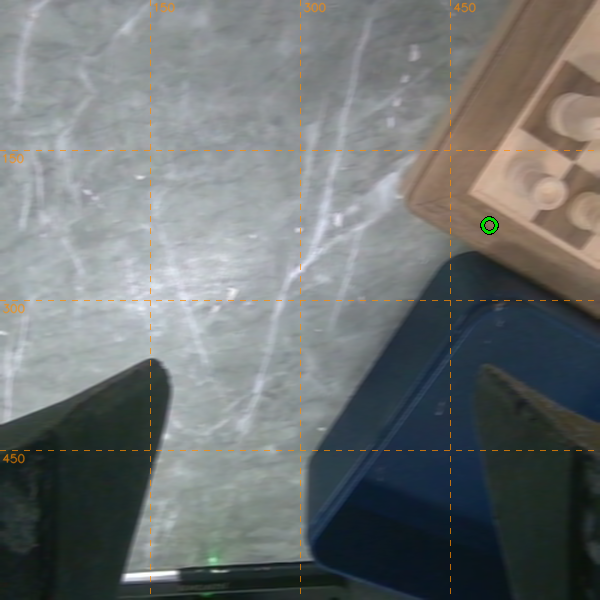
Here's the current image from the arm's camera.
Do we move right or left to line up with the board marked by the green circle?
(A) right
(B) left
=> A
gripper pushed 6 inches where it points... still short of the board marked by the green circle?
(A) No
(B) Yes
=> A
